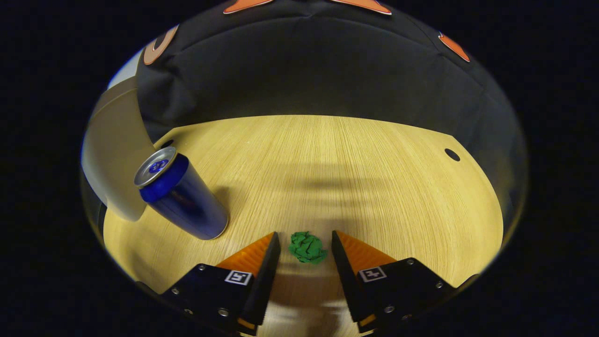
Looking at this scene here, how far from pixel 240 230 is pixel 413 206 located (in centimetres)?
23.4

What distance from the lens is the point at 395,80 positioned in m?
0.223

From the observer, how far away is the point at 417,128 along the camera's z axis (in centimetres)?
31.8

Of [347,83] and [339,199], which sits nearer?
[339,199]

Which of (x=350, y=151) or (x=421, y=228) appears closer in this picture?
(x=421, y=228)

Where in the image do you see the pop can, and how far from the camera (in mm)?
[182, 196], 93 mm

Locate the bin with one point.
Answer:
(114,154)

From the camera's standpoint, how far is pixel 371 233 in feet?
0.477

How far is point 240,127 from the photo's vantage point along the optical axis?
341 mm

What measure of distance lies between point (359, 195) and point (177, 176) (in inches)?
7.96

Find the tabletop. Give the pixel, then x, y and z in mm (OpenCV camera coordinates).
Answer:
(356, 178), at (82, 10, 208)

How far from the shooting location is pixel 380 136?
286 mm

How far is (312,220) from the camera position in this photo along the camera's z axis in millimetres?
165

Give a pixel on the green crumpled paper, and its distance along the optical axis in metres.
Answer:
[306,247], 0.120 metres

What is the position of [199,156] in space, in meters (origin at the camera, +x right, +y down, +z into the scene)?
(-0.218, -0.041, 0.271)

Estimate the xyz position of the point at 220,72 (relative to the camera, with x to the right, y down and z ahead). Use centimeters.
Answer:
(-19.3, -27.4, 24.3)

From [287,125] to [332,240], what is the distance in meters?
0.285

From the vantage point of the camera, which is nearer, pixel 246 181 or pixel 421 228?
pixel 421 228

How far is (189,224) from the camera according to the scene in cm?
10.8

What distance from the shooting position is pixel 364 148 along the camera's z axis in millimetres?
258

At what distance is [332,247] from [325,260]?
1.9 cm
